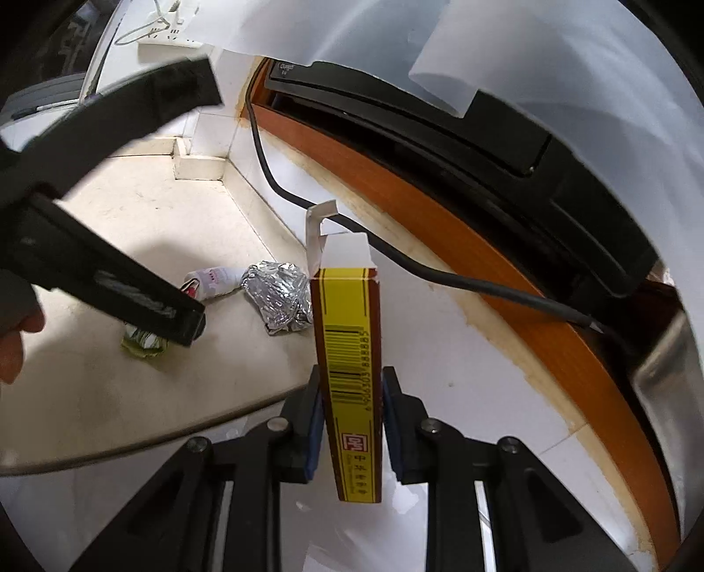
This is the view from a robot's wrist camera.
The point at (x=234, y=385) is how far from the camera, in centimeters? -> 16.5 cm
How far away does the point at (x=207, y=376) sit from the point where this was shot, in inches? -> 6.3 in
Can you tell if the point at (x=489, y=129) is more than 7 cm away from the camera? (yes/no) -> yes
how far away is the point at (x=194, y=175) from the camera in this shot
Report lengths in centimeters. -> 35.3 cm
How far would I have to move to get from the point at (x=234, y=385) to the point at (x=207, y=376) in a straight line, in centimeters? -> 2.0 cm
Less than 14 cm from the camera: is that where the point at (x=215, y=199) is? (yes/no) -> no
